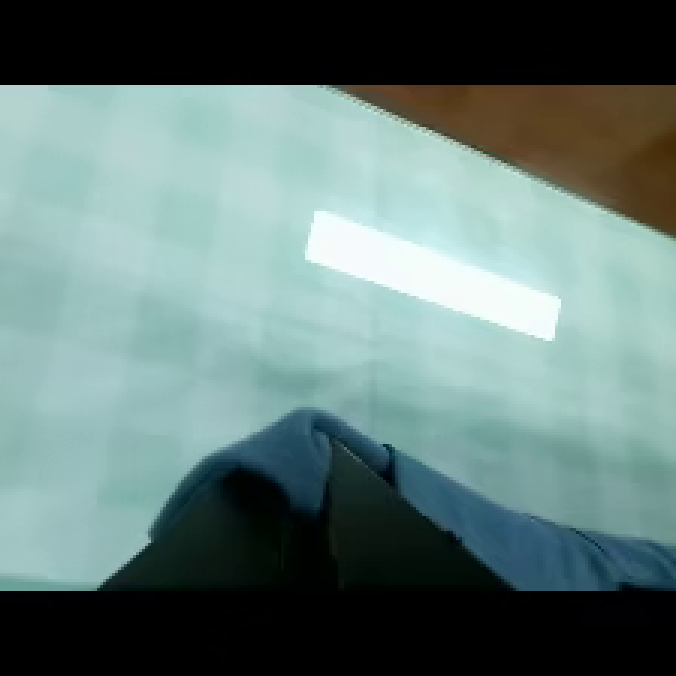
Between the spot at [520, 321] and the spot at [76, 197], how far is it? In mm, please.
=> 335 millimetres.
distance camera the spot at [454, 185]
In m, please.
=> 0.59 metres.
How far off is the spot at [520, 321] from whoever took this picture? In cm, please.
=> 56 centimetres.
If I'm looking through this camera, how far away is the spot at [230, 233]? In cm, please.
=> 47 centimetres.
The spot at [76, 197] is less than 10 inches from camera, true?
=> No.
